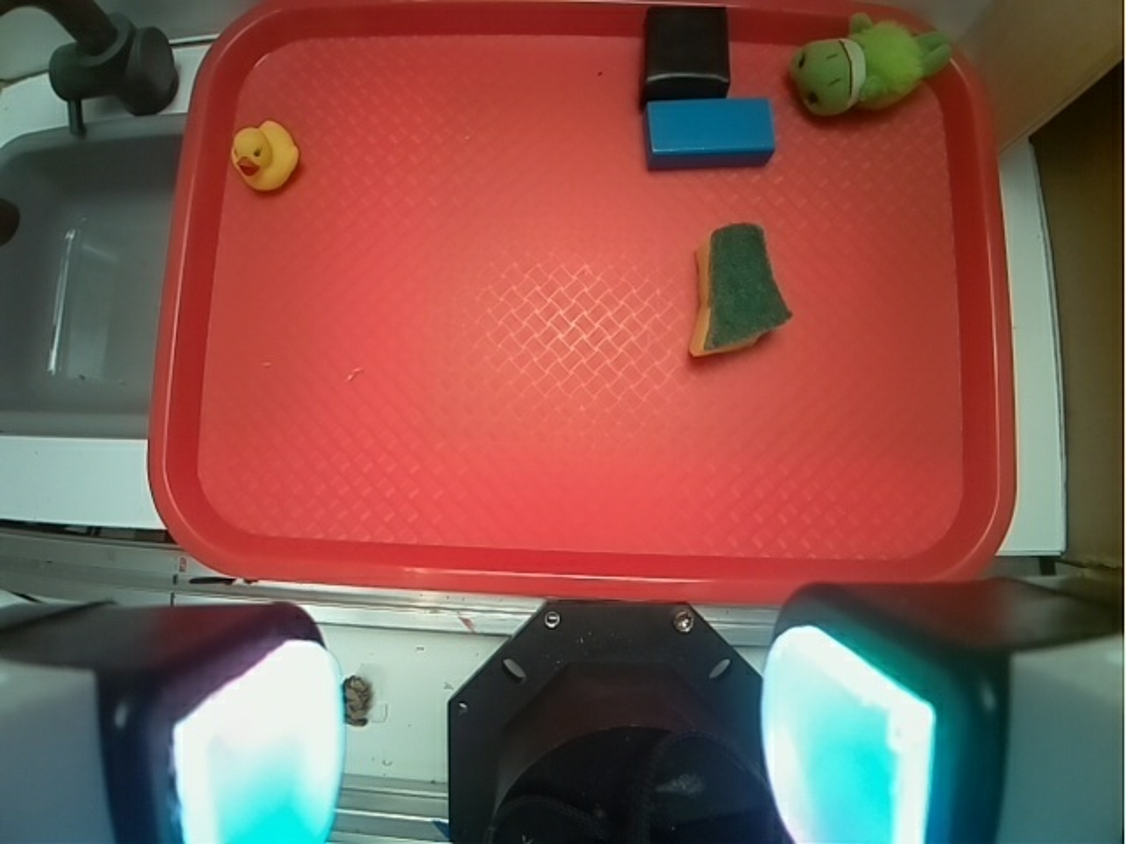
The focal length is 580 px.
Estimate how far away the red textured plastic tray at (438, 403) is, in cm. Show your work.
Physical size ≈ 41.9 cm
Opposite edges: (164, 302), (1007, 302)
Size in the image = 1007 − 164 = 843 px
Depth = focal length × physical size ÷ size in the image = 580 × 41.9 ÷ 843 = 28.8 cm
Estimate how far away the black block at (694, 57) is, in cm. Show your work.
Physical size ≈ 4.1 cm
Opposite edges: (644, 57), (729, 57)
Size in the image = 729 − 644 = 85 px
Depth = focal length × physical size ÷ size in the image = 580 × 4.1 ÷ 85 = 28.0 cm
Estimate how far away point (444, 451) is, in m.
0.285
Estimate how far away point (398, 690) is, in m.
0.282
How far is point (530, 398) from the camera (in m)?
0.285
